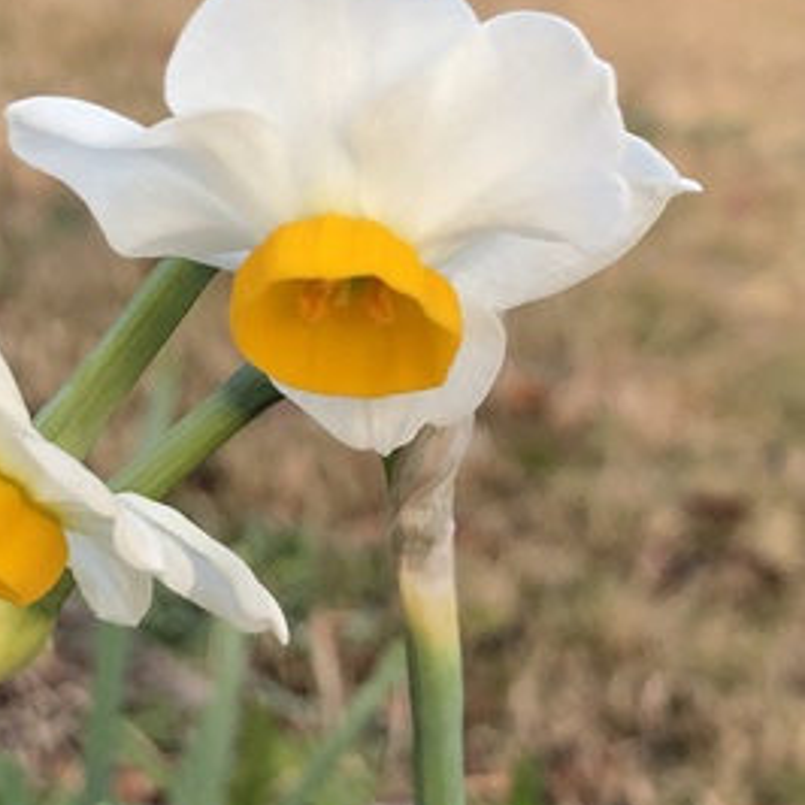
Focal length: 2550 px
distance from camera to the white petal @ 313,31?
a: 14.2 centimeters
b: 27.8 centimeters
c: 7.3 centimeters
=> a
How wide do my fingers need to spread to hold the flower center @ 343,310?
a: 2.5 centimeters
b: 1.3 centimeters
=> b
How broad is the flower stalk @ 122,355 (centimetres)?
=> 0.3 centimeters
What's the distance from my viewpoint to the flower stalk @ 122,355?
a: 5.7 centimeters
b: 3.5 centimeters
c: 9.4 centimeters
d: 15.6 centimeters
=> d
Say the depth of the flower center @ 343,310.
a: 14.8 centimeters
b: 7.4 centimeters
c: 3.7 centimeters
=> a
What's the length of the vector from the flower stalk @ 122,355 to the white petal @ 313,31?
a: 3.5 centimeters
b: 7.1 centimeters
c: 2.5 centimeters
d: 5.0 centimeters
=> c
